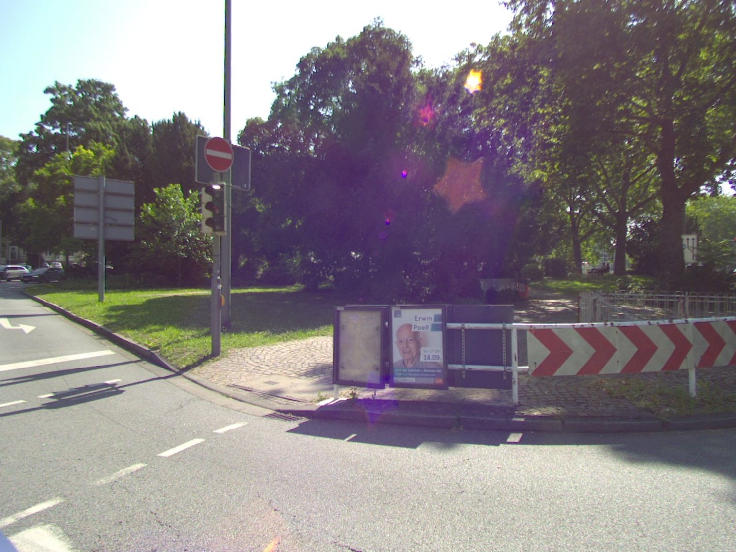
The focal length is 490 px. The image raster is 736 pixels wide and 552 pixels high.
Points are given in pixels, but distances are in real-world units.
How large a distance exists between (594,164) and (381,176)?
25.9 feet

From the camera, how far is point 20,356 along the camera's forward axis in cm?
952

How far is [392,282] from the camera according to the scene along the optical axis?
18784mm

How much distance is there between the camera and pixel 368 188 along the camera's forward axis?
15511mm

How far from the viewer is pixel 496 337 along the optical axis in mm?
5562

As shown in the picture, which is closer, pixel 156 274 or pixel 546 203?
pixel 546 203

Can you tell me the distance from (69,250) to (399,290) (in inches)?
966

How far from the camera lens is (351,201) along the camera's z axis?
1572cm

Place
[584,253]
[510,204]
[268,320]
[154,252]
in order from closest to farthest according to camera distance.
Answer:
[268,320]
[510,204]
[154,252]
[584,253]

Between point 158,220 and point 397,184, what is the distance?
1819 cm

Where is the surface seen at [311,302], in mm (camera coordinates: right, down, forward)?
(-2181, 983, 19037)

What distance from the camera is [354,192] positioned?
755 inches

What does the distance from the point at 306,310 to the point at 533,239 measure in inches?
383

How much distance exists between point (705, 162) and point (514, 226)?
9.19 metres

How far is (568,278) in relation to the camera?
38.3 metres

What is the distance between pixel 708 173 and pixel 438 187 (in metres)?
11.6

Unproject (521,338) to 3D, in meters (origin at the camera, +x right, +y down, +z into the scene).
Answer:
(1.66, 0.66, 5.39)

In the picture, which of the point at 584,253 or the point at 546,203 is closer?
the point at 546,203

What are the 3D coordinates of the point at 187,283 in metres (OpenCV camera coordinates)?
(-11.97, 0.51, 32.72)

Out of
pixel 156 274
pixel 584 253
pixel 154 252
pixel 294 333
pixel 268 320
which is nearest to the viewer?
pixel 294 333

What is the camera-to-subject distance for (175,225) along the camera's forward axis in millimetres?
28398

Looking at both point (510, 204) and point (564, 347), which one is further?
point (510, 204)

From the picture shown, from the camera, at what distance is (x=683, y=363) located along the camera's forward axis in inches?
217
